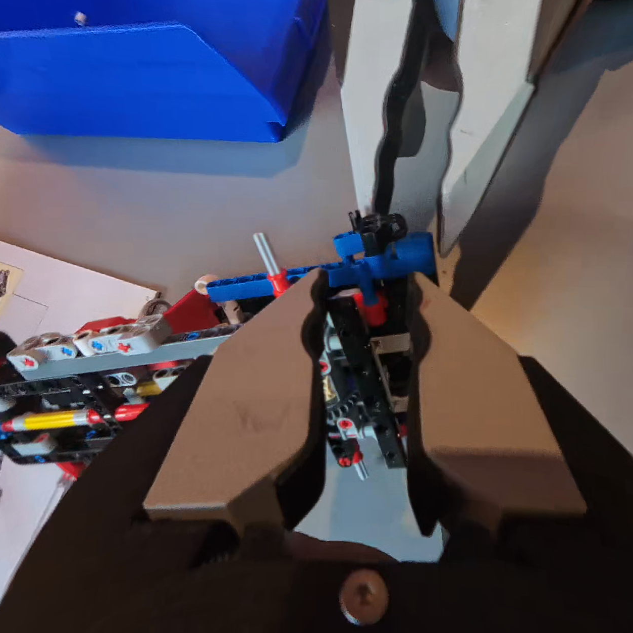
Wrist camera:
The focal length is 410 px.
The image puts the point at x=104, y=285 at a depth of 31.0 cm.
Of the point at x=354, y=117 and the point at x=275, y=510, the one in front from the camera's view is the point at x=275, y=510.
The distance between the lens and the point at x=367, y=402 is 15.5 cm.
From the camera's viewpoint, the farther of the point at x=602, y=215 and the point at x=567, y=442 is the point at x=602, y=215.
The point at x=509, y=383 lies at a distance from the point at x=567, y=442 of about 1.6 cm.
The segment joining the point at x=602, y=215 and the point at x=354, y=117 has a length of 14.9 cm.
